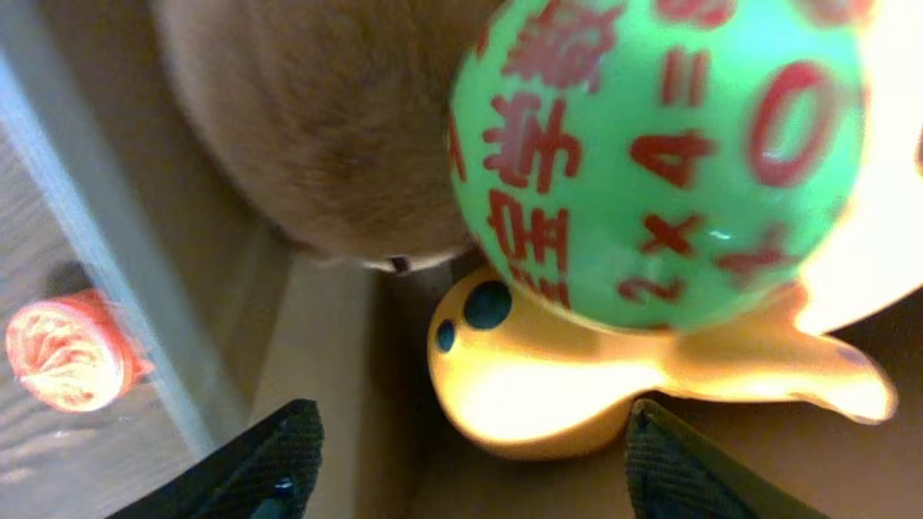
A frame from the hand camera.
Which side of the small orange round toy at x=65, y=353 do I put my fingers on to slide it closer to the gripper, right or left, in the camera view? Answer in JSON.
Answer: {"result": "left"}
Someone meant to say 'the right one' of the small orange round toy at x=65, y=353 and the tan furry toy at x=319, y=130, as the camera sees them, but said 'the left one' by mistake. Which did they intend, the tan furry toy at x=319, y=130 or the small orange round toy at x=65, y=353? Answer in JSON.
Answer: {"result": "the tan furry toy"}
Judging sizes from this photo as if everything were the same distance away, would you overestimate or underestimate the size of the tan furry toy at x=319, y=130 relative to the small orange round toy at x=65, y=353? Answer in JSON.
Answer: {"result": "overestimate"}
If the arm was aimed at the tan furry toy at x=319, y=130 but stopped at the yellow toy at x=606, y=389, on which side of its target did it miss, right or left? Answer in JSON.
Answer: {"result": "right"}
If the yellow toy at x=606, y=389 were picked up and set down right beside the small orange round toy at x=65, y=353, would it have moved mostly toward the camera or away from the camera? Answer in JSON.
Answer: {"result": "away from the camera"}
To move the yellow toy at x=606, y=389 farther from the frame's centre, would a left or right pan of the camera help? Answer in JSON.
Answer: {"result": "left"}
